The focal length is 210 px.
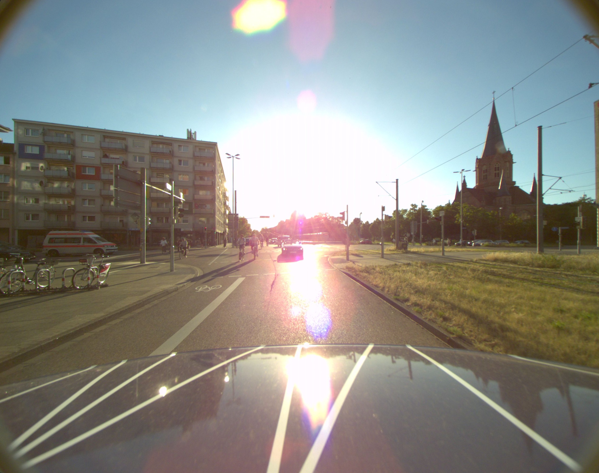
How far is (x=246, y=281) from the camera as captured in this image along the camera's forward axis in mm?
8194

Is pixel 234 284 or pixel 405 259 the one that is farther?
pixel 405 259

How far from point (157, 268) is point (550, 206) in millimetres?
109863

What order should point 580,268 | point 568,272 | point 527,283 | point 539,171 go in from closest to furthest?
point 527,283 → point 568,272 → point 580,268 → point 539,171

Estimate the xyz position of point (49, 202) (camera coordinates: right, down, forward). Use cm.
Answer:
(-4233, -606, 3550)

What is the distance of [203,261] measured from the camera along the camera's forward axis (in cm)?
1574

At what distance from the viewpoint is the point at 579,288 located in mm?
6313

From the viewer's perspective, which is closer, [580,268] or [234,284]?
[234,284]

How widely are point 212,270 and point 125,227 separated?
37.9 metres

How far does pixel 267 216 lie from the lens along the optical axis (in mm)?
44906

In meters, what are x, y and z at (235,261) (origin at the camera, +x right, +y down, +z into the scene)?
(-4.70, 1.61, 15.24)

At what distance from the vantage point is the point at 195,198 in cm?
4083

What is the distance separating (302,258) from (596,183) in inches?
1886

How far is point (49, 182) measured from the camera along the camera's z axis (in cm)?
3529

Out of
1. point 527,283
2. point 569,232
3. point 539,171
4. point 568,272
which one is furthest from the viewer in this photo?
point 569,232

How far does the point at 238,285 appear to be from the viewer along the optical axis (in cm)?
759

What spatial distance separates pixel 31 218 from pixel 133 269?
140ft

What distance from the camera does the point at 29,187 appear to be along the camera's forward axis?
34.8 metres

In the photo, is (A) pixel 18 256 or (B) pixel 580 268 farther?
(A) pixel 18 256

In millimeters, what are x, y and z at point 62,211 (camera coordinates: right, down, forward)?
(-40316, -4623, 35547)

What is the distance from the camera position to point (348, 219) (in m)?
13.4

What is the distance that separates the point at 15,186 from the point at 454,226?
10942 cm

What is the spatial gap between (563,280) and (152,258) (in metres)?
24.3
